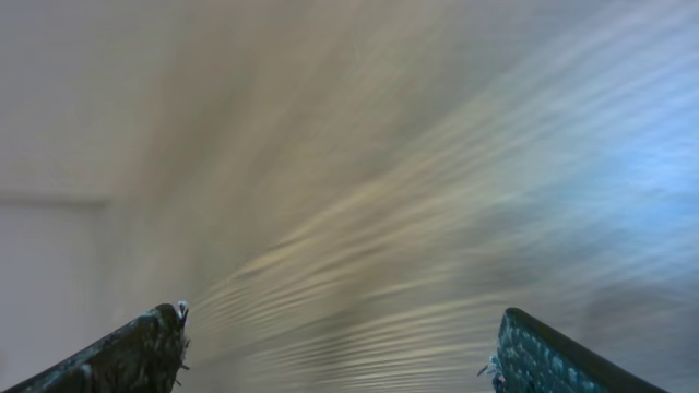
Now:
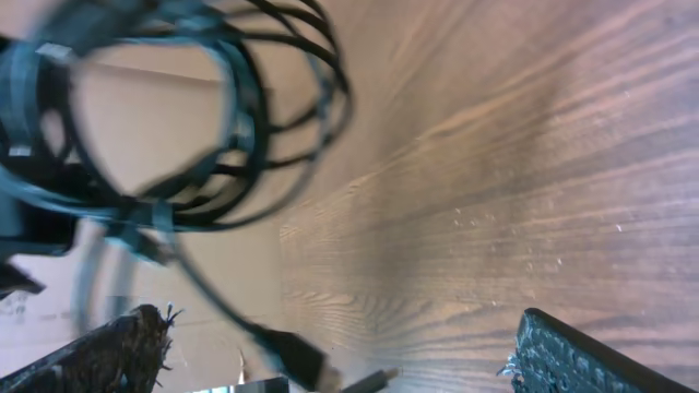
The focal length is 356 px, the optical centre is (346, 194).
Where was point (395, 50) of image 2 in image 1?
[206, 190]
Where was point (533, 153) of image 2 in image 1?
[307, 304]
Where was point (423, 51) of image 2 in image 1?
[226, 196]
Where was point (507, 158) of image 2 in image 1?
[291, 307]
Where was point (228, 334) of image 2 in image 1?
out of view
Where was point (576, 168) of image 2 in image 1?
[334, 321]
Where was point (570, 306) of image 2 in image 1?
out of view
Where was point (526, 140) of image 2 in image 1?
[302, 292]
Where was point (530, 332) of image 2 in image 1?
on the gripper
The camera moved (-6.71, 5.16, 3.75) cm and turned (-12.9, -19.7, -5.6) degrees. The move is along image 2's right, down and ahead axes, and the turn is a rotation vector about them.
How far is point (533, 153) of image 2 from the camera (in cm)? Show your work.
Match in image 1: (307, 304)
Lens distortion: small
With the camera's turn undone = (307, 304) rotated by (12.9, 19.7, 5.6) degrees = (424, 223)
Shift in x = 424 - 533 = -109 px
Pixels from centre = 424 - 346 = 78 px
Depth = (focal length * move right - pixels from centre * move ahead) / shift = (356 * (-6.71) - 78 * 3.75) / (-109) = (-2388.76 - 292.5) / (-109) = -2681.26 / (-109) = 24.6 cm
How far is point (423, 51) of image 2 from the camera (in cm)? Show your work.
Match in image 1: (226, 196)
Lens distortion: small
With the camera's turn undone = (226, 196) rotated by (12.9, 19.7, 5.6) degrees = (356, 110)
Shift in x = 356 - 423 = -67 px
Pixels from centre = 356 - 346 = 10 px
Depth = (focal length * move right - pixels from centre * move ahead) / shift = (356 * (-6.71) - 10 * 3.75) / (-67) = (-2388.76 - 37.5) / (-67) = -2426.26 / (-67) = 36.2 cm
